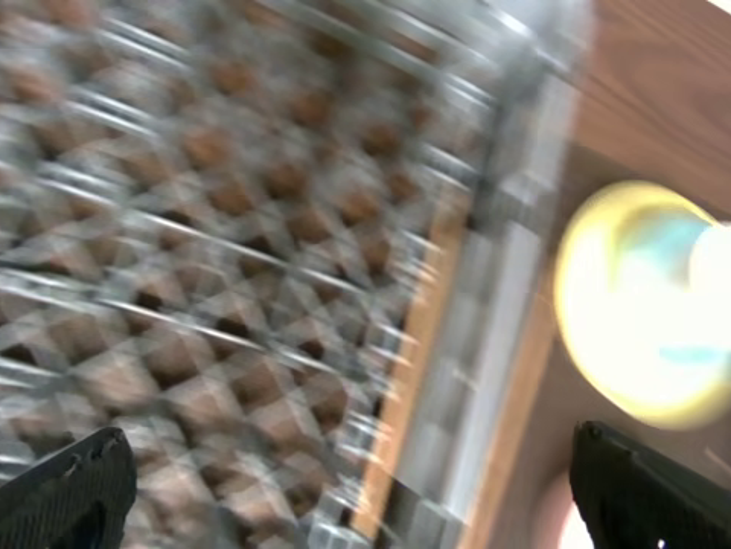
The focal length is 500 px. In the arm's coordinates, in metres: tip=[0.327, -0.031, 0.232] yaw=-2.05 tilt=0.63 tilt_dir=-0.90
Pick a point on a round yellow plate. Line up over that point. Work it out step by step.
Round yellow plate: pixel (675, 394)
Spot straight below the gripper: (241, 364)
Offset right in the image ≈ 0.354 m
Offset up in the image ≈ -0.029 m
Image right, in the arm's axes = (cos(yaw), sin(yaw)) = (cos(-2.05), sin(-2.05)) = (-0.461, -0.887)
Image up, in the arm's axes = (-sin(yaw), cos(yaw)) = (0.887, -0.461)
Move = offset right × image right + offset up × image up = 0.354 × (-0.461, -0.887) + (-0.029) × (0.887, -0.461) = (-0.189, -0.301) m
Goal = tip + move = (0.327, -0.031) + (-0.189, -0.301) = (0.138, -0.332) m
Length of the move = √((-0.189)² + (-0.301)²) = 0.355 m
Lined up already (within 0.02 m)? 0.355 ≥ 0.02, so no
